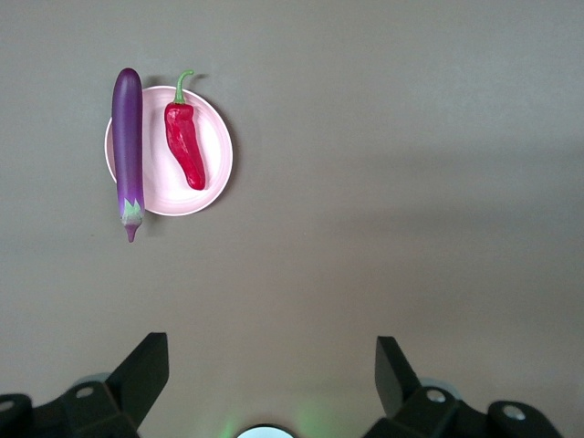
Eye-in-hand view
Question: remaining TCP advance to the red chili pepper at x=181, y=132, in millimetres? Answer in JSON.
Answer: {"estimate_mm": 372}

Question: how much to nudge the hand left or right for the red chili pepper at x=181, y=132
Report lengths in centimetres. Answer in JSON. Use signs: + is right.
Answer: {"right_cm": -15.8}

